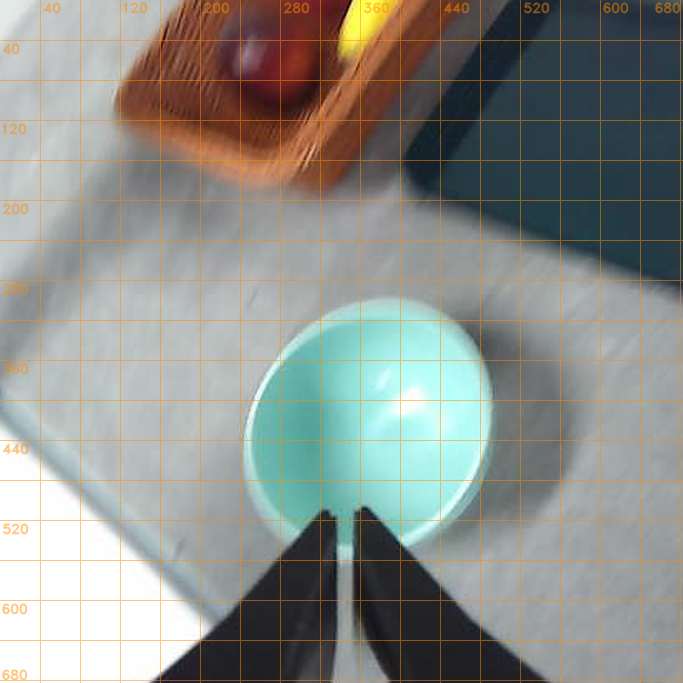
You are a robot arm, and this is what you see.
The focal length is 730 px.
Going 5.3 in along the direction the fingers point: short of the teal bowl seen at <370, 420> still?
yes

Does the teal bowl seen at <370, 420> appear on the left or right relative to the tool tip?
right

